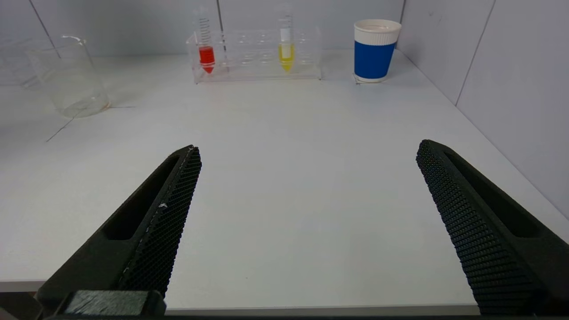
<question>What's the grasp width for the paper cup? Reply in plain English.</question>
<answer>Around 6.2 centimetres, I'd say.</answer>
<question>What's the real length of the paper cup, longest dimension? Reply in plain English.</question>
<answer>My estimate is 11.0 centimetres.</answer>
